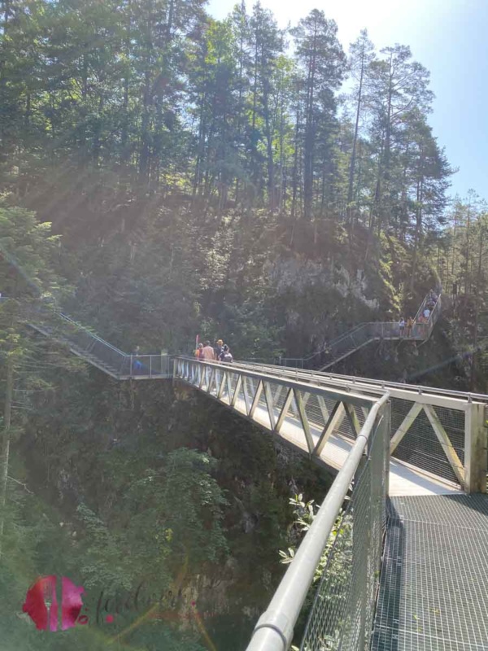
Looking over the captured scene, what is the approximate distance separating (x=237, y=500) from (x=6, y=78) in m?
22.7

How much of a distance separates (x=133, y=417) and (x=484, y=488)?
13338mm

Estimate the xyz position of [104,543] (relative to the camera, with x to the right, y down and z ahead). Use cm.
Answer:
(-414, 646, 1198)

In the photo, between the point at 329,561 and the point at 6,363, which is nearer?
the point at 329,561

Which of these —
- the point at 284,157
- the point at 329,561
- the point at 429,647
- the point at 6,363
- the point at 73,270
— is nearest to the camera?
the point at 329,561

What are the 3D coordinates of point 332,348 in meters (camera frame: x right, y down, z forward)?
(4.96, 1.30, 22.67)

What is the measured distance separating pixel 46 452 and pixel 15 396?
7.56 feet

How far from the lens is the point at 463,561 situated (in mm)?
2889

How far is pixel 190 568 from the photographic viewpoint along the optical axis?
12.0m

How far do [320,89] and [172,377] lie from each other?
76.5ft

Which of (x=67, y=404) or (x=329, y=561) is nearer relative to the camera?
(x=329, y=561)

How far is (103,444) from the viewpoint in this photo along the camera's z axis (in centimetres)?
1475

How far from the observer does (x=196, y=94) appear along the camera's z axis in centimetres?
2836

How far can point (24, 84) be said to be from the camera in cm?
2047

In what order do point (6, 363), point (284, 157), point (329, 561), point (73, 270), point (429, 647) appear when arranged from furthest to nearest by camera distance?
point (284, 157)
point (73, 270)
point (6, 363)
point (429, 647)
point (329, 561)

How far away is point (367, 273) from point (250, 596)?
64.9 ft

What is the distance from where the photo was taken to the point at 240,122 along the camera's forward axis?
95.0 feet

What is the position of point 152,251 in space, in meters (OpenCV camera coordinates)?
(-4.70, -3.82, 20.73)

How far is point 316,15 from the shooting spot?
26.4 meters

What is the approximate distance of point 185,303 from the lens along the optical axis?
64.0 ft

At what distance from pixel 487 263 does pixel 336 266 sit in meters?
13.7

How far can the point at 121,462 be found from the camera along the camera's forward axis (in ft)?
46.1

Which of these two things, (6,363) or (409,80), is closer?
(6,363)
